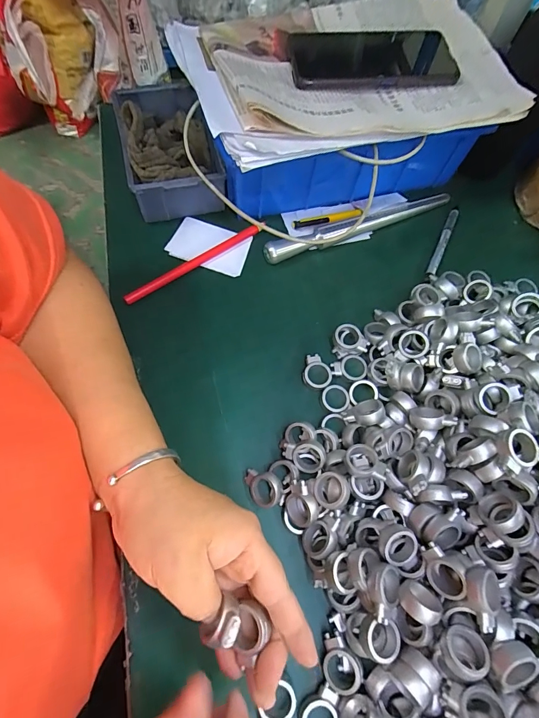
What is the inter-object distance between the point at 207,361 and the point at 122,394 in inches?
4.61

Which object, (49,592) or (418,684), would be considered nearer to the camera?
(49,592)

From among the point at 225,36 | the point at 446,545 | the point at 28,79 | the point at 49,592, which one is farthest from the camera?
the point at 28,79

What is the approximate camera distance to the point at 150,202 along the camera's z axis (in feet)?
1.20

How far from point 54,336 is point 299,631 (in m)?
0.23

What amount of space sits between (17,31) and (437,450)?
2.03 metres

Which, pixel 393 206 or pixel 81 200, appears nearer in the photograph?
pixel 393 206

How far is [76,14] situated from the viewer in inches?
61.01

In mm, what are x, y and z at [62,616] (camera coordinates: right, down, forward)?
(-117, 145, 203)

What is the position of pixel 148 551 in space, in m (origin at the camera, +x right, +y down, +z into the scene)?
(-0.062, 0.098, 0.183)

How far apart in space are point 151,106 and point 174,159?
0.351ft

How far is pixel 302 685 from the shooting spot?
10.01 inches

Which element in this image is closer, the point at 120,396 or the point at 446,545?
the point at 120,396

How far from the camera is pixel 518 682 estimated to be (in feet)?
0.71

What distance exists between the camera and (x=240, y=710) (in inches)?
7.00

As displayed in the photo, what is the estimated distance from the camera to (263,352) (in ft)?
1.14

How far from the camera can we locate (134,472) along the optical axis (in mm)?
209

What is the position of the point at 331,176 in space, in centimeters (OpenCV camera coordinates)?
(6.6, -19.5, 38.3)

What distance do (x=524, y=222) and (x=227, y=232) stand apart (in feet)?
1.15

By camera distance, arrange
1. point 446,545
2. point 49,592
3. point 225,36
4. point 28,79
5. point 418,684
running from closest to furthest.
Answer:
point 49,592
point 418,684
point 446,545
point 225,36
point 28,79

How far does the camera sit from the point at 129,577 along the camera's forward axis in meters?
0.27

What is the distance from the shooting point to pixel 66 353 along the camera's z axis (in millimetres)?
234

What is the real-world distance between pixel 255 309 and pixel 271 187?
0.426ft
